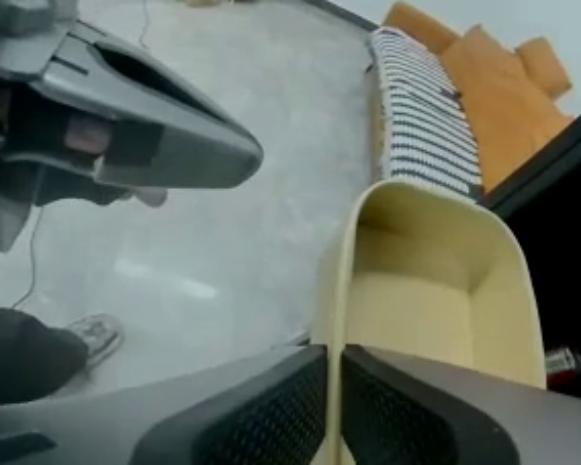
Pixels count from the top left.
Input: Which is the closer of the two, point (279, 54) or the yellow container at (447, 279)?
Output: the yellow container at (447, 279)
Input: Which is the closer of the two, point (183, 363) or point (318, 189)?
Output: point (183, 363)
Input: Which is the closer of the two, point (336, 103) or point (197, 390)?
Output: point (197, 390)
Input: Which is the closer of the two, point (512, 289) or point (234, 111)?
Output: point (512, 289)
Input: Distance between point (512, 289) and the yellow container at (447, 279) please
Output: 36 millimetres
